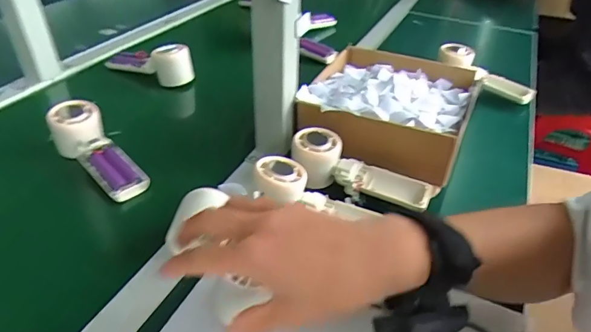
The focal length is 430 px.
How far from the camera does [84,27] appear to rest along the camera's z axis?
1.408m

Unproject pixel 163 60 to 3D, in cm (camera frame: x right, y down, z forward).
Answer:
(-21.7, -17.4, 70.4)

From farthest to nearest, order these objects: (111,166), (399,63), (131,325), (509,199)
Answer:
1. (509,199)
2. (399,63)
3. (111,166)
4. (131,325)

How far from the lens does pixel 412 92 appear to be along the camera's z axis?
56.8cm

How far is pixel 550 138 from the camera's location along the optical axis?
5.560 ft

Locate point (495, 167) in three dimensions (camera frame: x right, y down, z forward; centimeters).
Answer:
(32.9, 0.2, 70.5)

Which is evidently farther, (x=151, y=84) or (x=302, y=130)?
(x=151, y=84)

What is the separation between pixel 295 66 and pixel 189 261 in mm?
301

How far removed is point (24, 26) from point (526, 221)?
2.391 feet

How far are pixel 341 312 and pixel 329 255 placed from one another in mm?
38

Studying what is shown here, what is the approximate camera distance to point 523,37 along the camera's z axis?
1106 millimetres

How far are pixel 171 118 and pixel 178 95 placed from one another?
5.2cm

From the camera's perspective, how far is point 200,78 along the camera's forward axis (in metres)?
1.077

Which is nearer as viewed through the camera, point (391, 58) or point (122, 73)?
point (391, 58)

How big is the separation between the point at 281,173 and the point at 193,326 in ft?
0.563

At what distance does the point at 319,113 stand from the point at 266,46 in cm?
10.4

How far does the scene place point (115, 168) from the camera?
507 mm

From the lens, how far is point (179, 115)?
780 millimetres

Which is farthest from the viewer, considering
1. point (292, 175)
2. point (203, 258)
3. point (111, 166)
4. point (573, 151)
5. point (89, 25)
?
point (573, 151)

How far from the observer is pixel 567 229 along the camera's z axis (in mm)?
336

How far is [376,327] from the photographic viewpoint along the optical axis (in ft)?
0.943

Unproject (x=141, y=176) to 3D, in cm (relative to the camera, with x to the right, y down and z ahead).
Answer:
(-18.2, 1.3, 50.6)

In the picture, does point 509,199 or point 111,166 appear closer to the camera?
point 111,166
